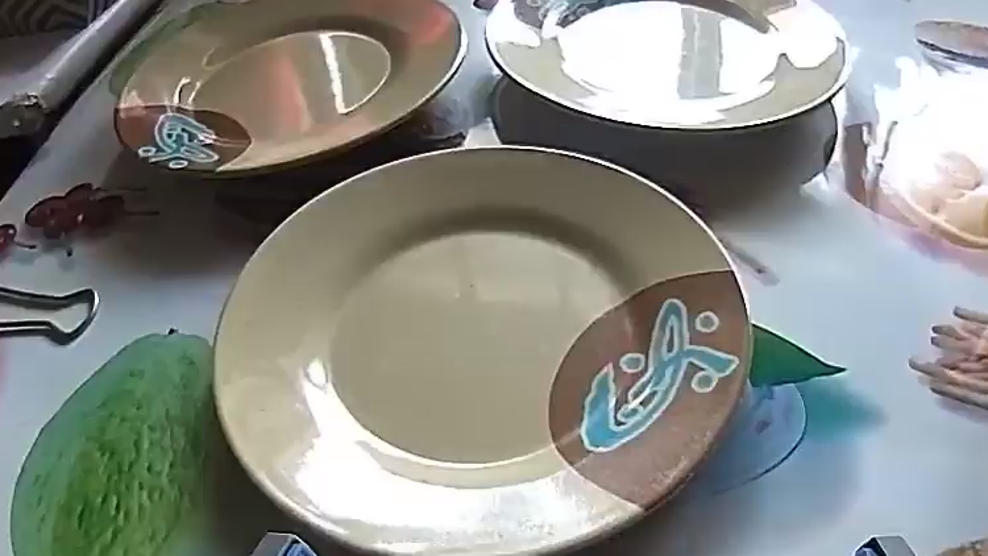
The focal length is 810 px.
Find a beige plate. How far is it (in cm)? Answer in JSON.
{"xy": [482, 356], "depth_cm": 22.4}
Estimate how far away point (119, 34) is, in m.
0.41
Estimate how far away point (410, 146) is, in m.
0.29
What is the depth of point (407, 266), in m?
0.25
